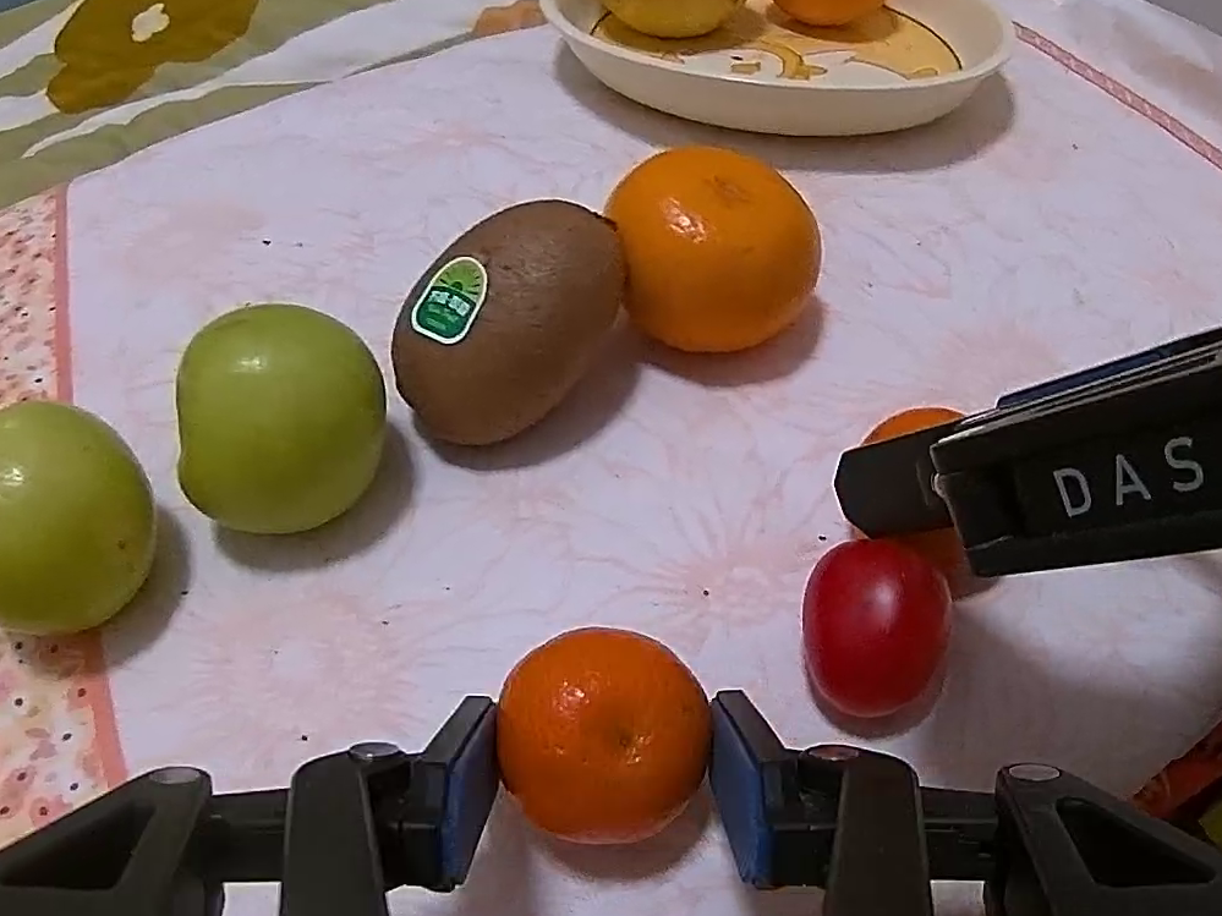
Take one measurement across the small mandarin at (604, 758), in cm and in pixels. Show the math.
Physical size ≈ 3.5 cm
Opposite edges: (604, 627), (604, 844)
Size in pixels = 844 - 627 = 217 px
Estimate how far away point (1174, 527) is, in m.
0.09
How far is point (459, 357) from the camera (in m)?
0.20
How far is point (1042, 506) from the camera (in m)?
0.10
